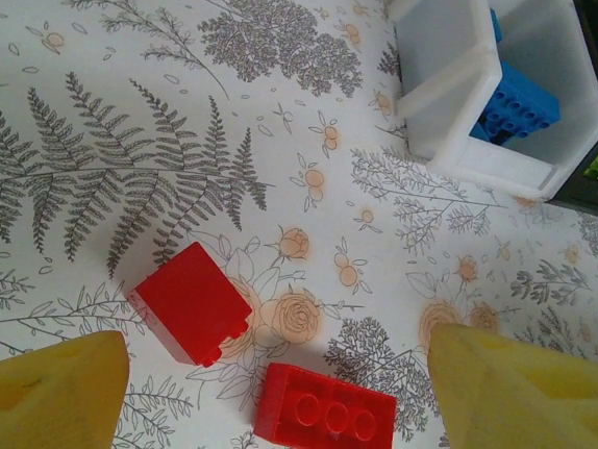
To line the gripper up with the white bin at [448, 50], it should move 0.116 m right and 0.044 m up.
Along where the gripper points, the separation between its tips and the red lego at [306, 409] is 0.051 m.
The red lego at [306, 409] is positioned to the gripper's right.
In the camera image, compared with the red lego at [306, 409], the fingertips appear higher.
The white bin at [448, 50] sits 0.267 m from the camera.
